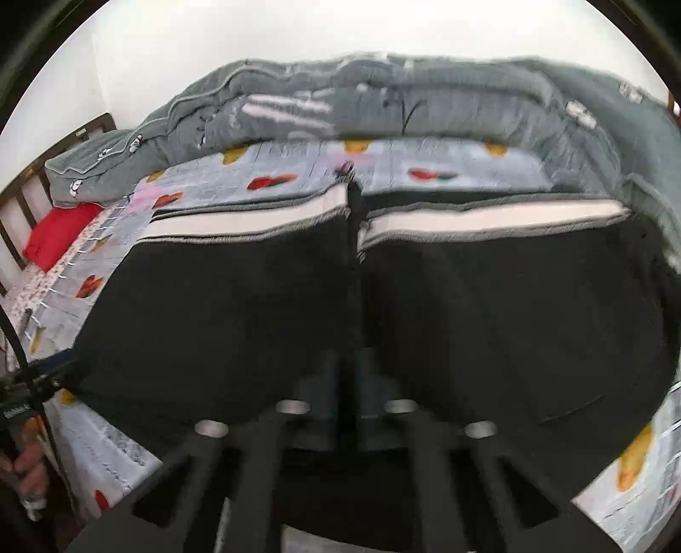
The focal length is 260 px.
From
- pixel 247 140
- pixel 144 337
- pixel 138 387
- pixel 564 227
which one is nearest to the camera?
pixel 138 387

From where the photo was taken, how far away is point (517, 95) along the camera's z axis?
0.264m

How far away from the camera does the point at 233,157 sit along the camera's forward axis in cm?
43.4

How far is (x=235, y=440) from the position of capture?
0.210ft

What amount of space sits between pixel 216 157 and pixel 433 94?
1.402 feet

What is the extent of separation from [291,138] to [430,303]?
1.328 ft

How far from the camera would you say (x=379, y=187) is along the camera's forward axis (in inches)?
12.36

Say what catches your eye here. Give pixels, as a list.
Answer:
- pants [264,306]

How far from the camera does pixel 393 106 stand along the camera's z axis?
13.20 inches

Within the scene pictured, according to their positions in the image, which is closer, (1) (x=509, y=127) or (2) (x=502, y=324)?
(2) (x=502, y=324)

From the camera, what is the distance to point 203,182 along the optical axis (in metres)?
0.415

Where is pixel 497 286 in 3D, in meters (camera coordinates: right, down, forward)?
(0.105, -0.002, 0.161)

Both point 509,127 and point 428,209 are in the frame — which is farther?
point 509,127

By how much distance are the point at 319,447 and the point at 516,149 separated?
497 millimetres

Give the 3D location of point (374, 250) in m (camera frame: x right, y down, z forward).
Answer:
(0.022, -0.029, 0.197)

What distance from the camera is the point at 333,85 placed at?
34.6 cm

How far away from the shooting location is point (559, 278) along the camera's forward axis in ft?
0.502

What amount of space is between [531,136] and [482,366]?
42.1 cm
